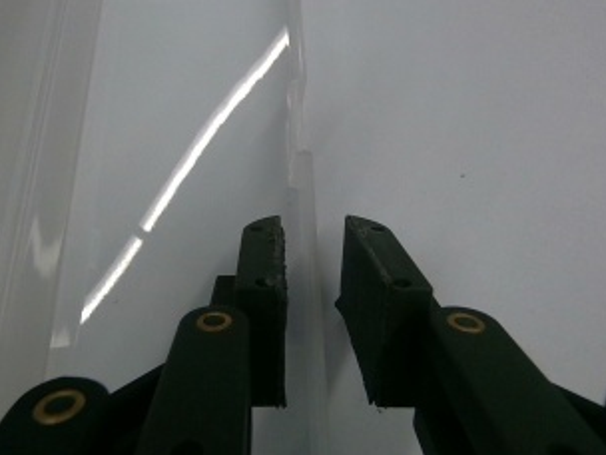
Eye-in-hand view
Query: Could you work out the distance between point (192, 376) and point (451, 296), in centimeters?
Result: I'd say 8.9cm.
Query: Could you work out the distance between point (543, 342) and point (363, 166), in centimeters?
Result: I'd say 7.1cm.
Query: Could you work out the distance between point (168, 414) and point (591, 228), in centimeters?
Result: I'd say 13.1cm.
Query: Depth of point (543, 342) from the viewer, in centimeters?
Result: Roughly 12.2cm.
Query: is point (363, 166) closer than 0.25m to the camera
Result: yes
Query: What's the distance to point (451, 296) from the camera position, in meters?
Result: Around 0.127m.
